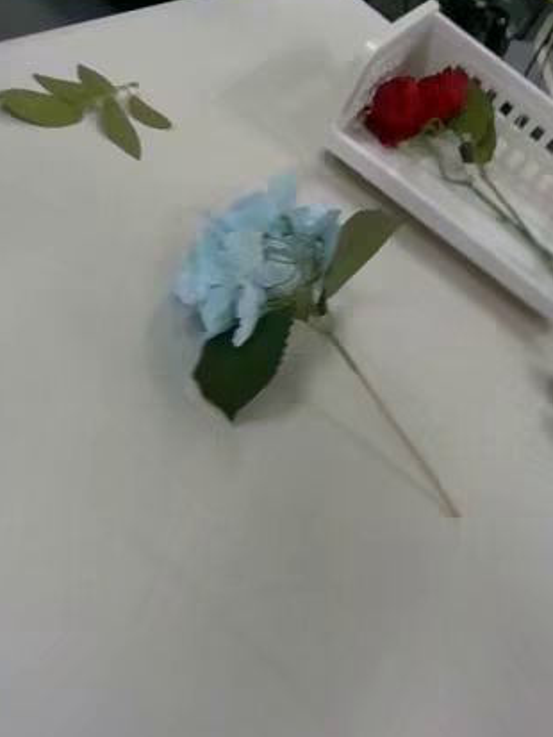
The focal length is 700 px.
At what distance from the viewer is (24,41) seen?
597 millimetres

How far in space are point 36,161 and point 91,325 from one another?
155mm

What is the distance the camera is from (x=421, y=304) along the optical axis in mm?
652

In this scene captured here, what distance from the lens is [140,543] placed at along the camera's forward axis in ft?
1.334

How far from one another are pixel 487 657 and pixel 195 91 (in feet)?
1.813

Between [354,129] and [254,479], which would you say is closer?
[254,479]

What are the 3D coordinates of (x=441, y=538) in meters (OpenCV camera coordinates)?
(0.117, 0.119, 0.508)

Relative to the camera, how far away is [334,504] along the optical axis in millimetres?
481

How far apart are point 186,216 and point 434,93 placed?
13.82 inches

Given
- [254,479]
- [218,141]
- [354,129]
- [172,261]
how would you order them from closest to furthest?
[254,479] < [172,261] < [218,141] < [354,129]

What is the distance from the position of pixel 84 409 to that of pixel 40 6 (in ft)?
6.279

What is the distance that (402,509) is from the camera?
50.6cm

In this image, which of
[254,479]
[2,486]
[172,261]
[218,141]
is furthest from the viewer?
[218,141]

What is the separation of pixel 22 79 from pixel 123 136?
0.314 ft

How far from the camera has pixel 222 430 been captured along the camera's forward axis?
0.473m

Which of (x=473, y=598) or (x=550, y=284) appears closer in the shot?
(x=473, y=598)

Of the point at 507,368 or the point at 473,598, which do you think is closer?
the point at 473,598

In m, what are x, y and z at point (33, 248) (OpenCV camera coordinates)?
(-0.169, -0.084, 0.482)

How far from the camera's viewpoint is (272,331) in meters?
0.455

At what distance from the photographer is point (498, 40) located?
1139mm

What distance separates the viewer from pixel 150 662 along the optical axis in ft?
1.233

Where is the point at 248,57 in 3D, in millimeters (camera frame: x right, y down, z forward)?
(-32, -355, 766)

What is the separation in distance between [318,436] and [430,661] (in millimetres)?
158
